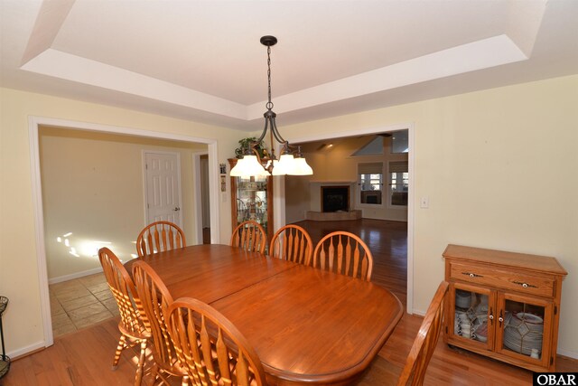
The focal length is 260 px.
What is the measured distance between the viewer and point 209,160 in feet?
12.4

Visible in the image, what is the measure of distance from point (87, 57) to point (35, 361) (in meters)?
2.49

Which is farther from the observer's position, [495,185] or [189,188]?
[189,188]

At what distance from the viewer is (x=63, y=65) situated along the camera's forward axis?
1.99m

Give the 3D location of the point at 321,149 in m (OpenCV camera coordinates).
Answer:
(1.02, -1.38, 8.34)

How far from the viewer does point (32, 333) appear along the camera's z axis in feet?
7.48

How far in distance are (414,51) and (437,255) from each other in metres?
1.91

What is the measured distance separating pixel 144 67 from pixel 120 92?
322 mm

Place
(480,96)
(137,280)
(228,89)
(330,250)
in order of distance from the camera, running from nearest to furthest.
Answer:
(137,280) < (330,250) < (480,96) < (228,89)

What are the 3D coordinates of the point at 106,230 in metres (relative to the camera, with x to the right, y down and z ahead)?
(-2.90, 0.60, 4.16)

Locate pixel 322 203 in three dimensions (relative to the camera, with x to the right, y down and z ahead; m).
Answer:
(1.11, 0.35, 8.56)

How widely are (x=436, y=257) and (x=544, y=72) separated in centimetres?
175

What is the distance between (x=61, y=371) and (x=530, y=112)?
14.1 feet

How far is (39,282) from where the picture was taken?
2.31 m

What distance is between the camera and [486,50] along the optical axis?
1873 millimetres

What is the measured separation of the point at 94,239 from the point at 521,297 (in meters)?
5.16

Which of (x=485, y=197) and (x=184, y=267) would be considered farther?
(x=485, y=197)

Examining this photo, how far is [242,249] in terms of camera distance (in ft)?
8.18

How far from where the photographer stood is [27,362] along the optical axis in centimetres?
213

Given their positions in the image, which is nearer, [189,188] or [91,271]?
[91,271]

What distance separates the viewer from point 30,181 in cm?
225

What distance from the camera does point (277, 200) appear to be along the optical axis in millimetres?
4074

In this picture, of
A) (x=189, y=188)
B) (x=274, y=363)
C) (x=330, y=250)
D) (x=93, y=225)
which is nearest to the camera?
(x=274, y=363)
